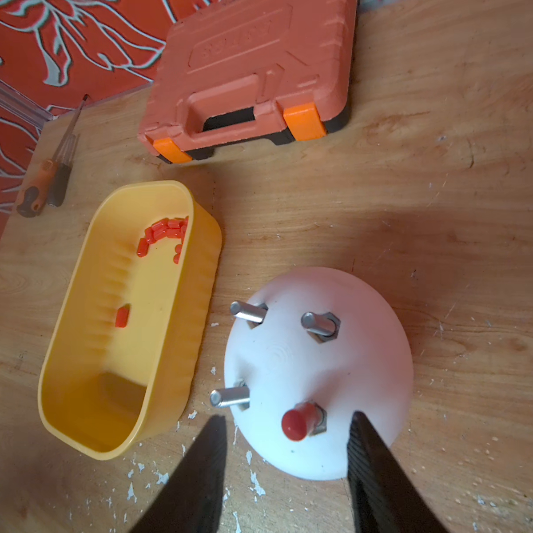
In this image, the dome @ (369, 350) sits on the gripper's right.
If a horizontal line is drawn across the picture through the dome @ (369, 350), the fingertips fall below it.
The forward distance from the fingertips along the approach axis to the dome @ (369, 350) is 2.0 inches.
